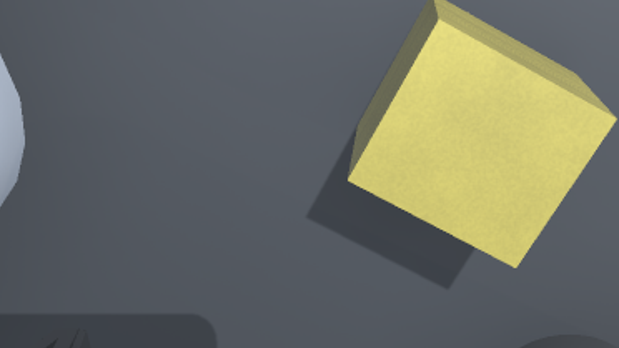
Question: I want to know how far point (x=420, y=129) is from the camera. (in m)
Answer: ~0.174 meters.

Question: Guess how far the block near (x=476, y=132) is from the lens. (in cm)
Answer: ~17.3 centimeters.

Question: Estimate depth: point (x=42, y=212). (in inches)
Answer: ~9.4 inches.

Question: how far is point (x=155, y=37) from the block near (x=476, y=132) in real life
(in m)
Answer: ~0.093 meters.

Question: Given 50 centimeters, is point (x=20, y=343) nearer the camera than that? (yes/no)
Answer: Yes.

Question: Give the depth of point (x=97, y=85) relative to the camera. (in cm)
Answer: ~22.5 centimeters.

